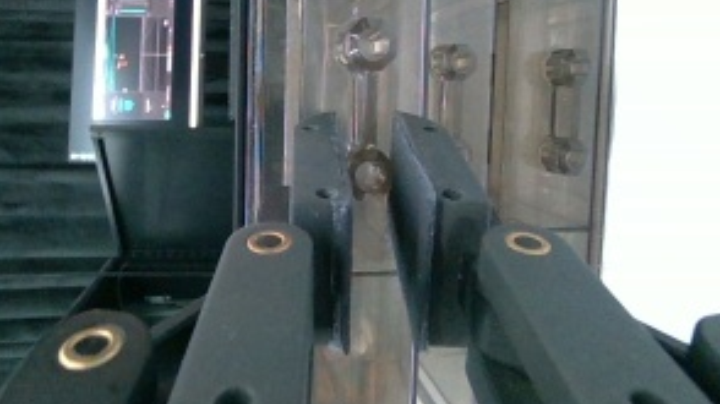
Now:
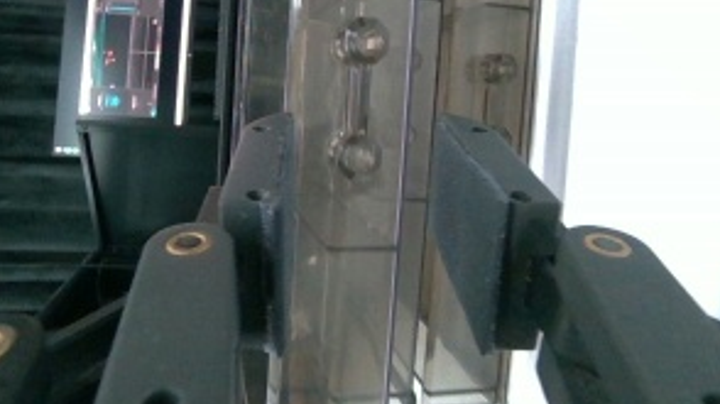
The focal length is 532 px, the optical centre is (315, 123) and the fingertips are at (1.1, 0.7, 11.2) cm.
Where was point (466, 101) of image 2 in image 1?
[530, 107]
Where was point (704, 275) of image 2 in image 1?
out of view
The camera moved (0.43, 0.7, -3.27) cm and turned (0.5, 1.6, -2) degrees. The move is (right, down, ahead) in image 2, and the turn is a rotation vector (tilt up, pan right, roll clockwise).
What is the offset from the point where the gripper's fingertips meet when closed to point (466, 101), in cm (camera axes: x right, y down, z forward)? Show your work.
Same point in image 1: (530, 107)
Lens distortion: small
With the camera's turn undone = (530, 107) rotated by (-0.5, -1.6, 2) degrees = (513, 119)
Parallax in x = 513 - 466 = 47 px
Pixels from centre = 513 - 315 = 198 px
Depth = (focal length · move right - pixels from centre · move ahead) / parallax = (532 · 0.43 - 198 · (-3.27)) / 47 = (228.76 - (-647.46)) / 47 = 876.22 / 47 = 18.6 cm
Right of the camera = (x - centre x) · depth / focal length = (466 - 315) · 18.6 / 532 = 5.3 cm
Down from the camera = (y - centre y) · depth / focal length = (101 - 123) · 18.6 / 532 = -0.8 cm
From the fingertips = (right, down, depth) - fingertips = (5.3, -0.8, 18.6) - (1.1, 0.7, 11.2) = (4.2, -1.5, 7.4) cm
Is that point where the fingertips would close? no
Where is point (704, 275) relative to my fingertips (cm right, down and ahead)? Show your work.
Same point in image 1: out of view, so can't triangulate
Depth ≈ 12.8 cm
Right of the camera = (x - centre x) · depth / focal length = (704 - 315) · 12.8 / 532 = 9.4 cm
Down from the camera = (y - centre y) · depth / focal length = (275 - 123) · 12.8 / 532 = 3.7 cm
From the fingertips = (right, down, depth) - fingertips = (9.4, 3.7, 12.8) - (1.1, 0.7, 11.2) = (8.3, 3.0, 1.6) cm
Is that point where the fingertips would close? no
